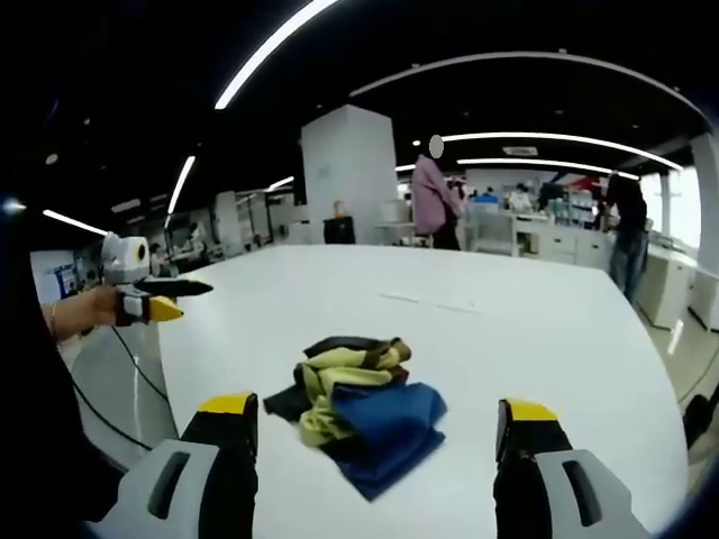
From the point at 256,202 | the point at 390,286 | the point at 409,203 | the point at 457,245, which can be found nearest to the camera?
the point at 390,286

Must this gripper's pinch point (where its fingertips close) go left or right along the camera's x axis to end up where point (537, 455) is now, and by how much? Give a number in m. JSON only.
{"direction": "right", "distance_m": 0.044}

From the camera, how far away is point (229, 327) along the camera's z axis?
0.526m

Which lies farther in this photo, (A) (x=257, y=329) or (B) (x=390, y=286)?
(B) (x=390, y=286)

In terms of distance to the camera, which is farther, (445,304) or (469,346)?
(445,304)

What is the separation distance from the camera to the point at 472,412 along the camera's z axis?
24.5 centimetres

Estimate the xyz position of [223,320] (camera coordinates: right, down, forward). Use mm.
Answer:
(-417, 86, 566)

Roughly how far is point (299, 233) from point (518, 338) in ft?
6.656

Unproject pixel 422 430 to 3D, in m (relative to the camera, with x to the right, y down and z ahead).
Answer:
(0.052, 0.146, 0.213)

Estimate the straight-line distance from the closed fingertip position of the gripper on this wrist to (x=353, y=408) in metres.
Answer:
0.111

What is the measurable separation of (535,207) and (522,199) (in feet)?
1.416

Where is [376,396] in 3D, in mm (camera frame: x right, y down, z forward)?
(4, 112, 231)

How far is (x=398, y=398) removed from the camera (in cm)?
23.6

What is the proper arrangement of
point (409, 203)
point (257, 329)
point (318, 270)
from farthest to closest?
point (409, 203), point (318, 270), point (257, 329)

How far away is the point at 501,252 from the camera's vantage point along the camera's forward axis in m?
2.062

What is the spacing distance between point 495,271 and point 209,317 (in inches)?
37.47

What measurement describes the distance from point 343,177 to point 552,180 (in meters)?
5.141

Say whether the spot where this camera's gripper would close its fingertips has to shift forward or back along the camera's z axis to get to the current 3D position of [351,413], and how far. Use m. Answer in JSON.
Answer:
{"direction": "forward", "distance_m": 0.082}

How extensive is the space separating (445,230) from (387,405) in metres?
1.771

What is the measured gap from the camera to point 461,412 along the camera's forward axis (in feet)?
0.817

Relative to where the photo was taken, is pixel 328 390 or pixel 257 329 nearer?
pixel 328 390

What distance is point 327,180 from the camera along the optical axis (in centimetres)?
295.2

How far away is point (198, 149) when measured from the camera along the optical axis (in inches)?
107.34

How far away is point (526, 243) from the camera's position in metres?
1.990

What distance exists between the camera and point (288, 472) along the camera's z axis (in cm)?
18.4

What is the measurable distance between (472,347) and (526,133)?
4.932 m

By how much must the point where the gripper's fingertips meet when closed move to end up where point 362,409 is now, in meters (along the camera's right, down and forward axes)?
(-0.022, 0.063, 0.087)
